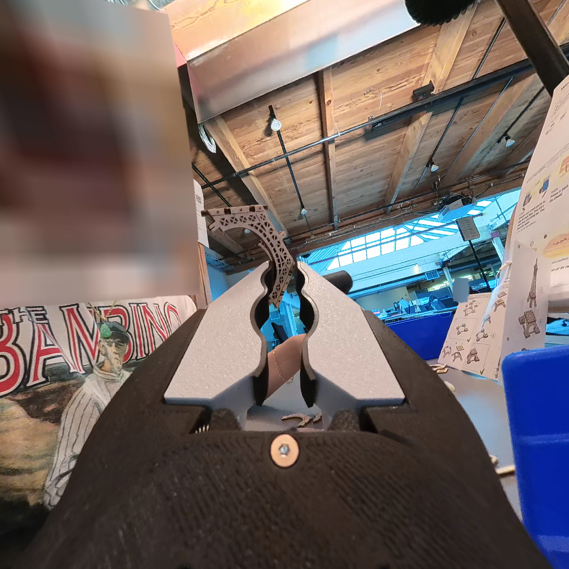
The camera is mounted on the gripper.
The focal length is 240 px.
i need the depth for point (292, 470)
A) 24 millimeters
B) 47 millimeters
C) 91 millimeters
B
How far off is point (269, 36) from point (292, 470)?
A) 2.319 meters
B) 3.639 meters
A
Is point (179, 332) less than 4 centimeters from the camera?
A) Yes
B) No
B
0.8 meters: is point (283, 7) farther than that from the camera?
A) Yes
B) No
A
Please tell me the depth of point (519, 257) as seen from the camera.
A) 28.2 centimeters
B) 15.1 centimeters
A
